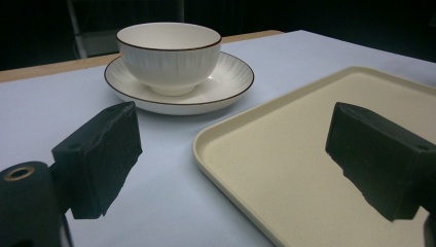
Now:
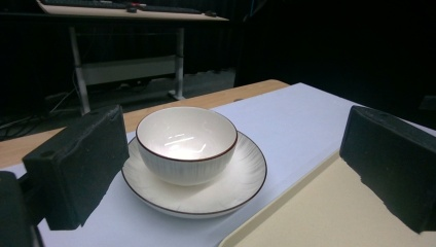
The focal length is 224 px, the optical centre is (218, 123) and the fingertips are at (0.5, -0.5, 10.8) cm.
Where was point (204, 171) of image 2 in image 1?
[184, 65]
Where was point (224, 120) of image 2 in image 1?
[209, 31]
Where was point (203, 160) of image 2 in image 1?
[182, 50]
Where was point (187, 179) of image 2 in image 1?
[168, 76]
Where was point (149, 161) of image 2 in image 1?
[128, 56]
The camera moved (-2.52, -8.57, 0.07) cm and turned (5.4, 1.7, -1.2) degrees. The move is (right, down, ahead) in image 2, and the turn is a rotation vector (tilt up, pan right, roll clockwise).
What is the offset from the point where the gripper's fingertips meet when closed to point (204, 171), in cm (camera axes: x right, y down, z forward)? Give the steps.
Match in image 1: (184, 65)
Lens distortion: small
Corrected for the turn = (184, 65) rotated by (-5.4, -1.7, 1.2) degrees = (179, 86)
Shift in y = 86 - 171 = -85 px
Pixels from centre = 86 - 123 = -37 px
Depth = (focal length * move down - pixels from centre * move ahead) / shift = (224 * (-8.57) - (-37) * 0.07) / (-85) = (-1919.68 - (-2.59)) / (-85) = -1917.09 / (-85) = 22.6 cm
Right of the camera = (x - centre x) * depth / focal length = (204 - 218) * 22.6 / 224 = -1.4 cm
Down from the camera = (y - centre y) * depth / focal length = (171 - 123) * 22.6 / 224 = 4.8 cm
From the fingertips = (right, down, depth) - fingertips = (-1.4, 4.8, 22.6) - (0.5, -0.5, 10.8) = (-1.9, 5.3, 11.8) cm
Between the fingers? no
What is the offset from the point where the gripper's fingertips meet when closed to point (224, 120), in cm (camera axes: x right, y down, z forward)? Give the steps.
Match in image 1: (209, 31)
Lens distortion: small
Corrected for the turn = (209, 31) rotated by (-5.4, -1.7, 1.2) degrees = (204, 54)
Shift in y = 54 - 120 = -66 px
Pixels from centre = 54 - 123 = -69 px
Depth = (focal length * move down - pixels from centre * move ahead) / shift = (224 * (-8.57) - (-69) * 0.07) / (-66) = (-1919.68 - (-4.83)) / (-66) = -1914.85 / (-66) = 29.0 cm
Right of the camera = (x - centre x) * depth / focal length = (224 - 218) * 29.0 / 224 = 0.8 cm
Down from the camera = (y - centre y) * depth / focal length = (120 - 123) * 29.0 / 224 = -0.4 cm
From the fingertips = (right, down, depth) - fingertips = (0.8, -0.4, 29.0) - (0.5, -0.5, 10.8) = (0.3, 0.1, 18.2) cm
Between the fingers? no
